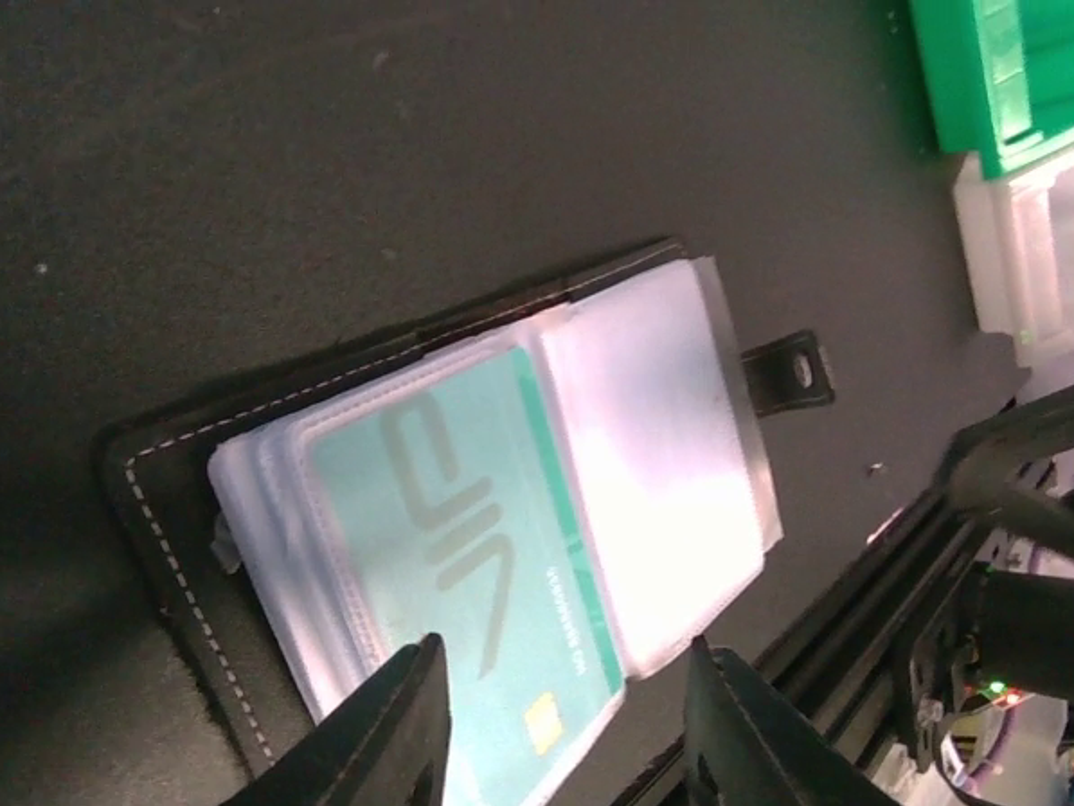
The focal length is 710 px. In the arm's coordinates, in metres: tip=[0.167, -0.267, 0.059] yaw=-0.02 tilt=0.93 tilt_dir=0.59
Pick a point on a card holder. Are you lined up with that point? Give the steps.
Card holder: at (157, 477)
Spot straight below the gripper: (400, 632)
Error right in the picture ≈ -0.036 m
Error up in the picture ≈ 0.027 m
Picture right, in the arm's axes = (cos(yaw), sin(yaw)) = (cos(-0.02), sin(-0.02)) = (1.000, -0.020)
Picture up, in the arm's axes = (-sin(yaw), cos(yaw)) = (0.020, 1.000)
Move = error right × picture right + error up × picture up = -0.036 × (1.000, -0.020) + 0.027 × (0.020, 1.000) = (-0.035, 0.028) m
Goal = tip + move = (0.167, -0.267) + (-0.035, 0.028) = (0.132, -0.239) m
Length of the move = √((-0.035)² + 0.028²) = 0.045 m
Lined up (within 0.02 m)? 0.045 ≥ 0.02, so no
